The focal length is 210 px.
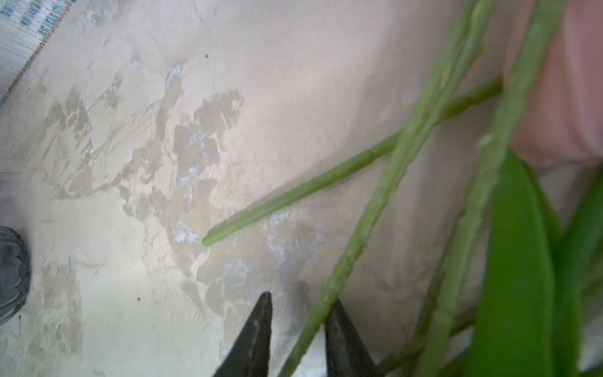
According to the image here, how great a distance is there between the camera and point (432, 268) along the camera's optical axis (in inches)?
3.24

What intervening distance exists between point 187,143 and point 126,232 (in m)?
0.086

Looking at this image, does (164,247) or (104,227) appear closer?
(164,247)

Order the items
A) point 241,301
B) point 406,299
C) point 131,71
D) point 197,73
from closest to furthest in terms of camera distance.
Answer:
point 406,299, point 241,301, point 197,73, point 131,71

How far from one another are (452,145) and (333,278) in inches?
2.79

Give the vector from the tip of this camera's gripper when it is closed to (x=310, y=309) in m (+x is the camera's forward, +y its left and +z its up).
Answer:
(0.007, -0.007, -0.005)

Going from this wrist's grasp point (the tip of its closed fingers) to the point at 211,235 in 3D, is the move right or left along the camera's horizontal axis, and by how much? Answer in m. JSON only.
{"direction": "left", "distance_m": 0.051}

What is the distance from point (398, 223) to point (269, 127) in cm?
7.6

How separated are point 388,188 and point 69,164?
279 mm

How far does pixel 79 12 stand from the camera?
8.05 inches

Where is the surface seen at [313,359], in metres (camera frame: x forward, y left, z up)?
(0.100, -0.007, -0.077)

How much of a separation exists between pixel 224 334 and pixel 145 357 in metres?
0.077

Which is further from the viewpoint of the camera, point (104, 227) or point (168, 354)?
point (104, 227)

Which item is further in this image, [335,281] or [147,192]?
[147,192]

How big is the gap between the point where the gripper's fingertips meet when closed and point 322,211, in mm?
42

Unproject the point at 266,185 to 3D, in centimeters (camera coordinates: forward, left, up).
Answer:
(11.4, 1.7, 0.0)

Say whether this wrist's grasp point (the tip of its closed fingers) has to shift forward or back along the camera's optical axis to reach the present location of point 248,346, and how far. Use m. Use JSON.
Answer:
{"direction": "back", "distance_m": 0.030}

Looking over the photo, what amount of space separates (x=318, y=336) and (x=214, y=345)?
0.067m

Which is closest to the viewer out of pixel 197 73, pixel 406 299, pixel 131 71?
pixel 406 299

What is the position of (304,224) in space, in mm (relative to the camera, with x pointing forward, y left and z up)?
(104, -3, -18)

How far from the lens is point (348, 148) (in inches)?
3.81

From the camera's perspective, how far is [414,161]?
8.6 cm

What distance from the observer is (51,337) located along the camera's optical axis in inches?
8.01

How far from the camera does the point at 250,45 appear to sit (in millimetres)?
121

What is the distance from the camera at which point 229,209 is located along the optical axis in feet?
0.402

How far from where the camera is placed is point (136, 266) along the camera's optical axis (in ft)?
0.509

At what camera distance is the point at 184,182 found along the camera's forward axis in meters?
0.138
